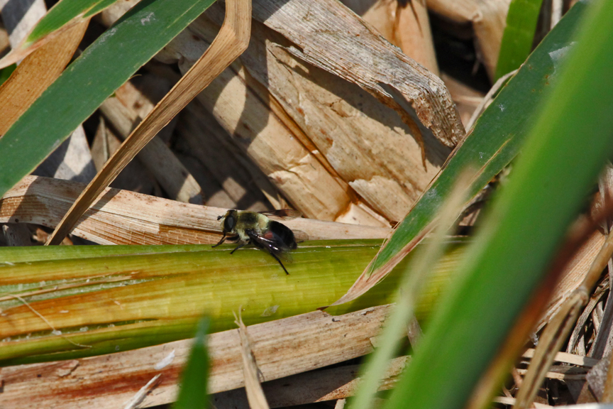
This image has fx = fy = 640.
Along whichever side is longest, how long is the bee fly insect at [259, 232]?
1.5cm
how far the broad green leaf at [482, 145] from the bee fly insect at [259, 232]
Options: 1.3cm | 4.0cm | 2.3cm
4.0cm
